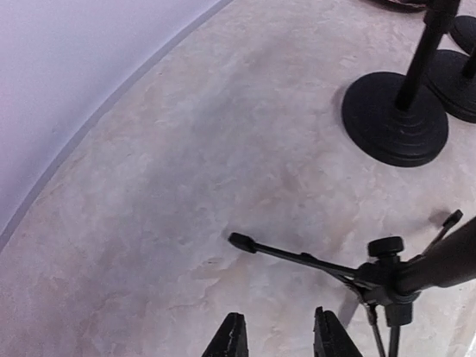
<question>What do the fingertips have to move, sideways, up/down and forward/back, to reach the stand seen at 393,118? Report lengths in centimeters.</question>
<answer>10.8 centimetres right, 1.5 centimetres up, 19.9 centimetres forward.</answer>
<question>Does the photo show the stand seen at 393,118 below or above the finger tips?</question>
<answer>Above.</answer>
